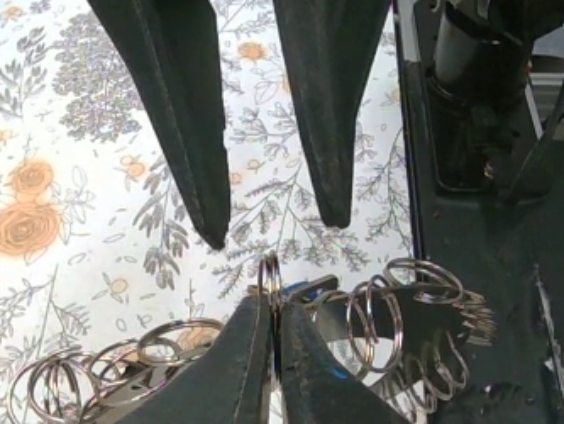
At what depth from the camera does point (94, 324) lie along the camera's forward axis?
1.181ft

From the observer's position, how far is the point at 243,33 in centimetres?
52.1

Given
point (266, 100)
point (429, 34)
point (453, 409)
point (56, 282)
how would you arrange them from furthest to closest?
point (429, 34)
point (266, 100)
point (56, 282)
point (453, 409)

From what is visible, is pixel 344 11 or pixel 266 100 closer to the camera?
pixel 344 11

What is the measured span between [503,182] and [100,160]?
0.257 metres

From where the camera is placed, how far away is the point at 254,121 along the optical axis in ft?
1.504

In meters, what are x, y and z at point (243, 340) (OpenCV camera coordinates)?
(-0.007, 0.022, 0.114)

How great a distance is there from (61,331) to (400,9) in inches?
14.13

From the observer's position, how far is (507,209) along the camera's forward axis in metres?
0.407

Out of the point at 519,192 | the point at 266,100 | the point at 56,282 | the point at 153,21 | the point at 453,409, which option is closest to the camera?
the point at 153,21

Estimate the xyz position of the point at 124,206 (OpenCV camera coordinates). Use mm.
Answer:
(-98, -4, 413)

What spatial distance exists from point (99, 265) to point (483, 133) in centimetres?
25.6

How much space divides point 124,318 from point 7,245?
9.2 cm

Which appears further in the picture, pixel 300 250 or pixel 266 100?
pixel 266 100

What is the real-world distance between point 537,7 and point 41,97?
33.3 cm

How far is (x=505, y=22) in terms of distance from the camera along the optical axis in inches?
15.03

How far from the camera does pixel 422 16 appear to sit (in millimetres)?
524

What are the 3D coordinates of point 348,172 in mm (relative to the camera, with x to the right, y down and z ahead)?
(14, -8, 140)

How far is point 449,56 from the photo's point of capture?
1.426 feet

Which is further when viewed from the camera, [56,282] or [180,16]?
[56,282]

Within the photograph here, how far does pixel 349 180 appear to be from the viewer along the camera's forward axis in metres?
0.140

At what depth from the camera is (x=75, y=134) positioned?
1.485 ft

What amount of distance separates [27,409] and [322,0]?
28.0 cm
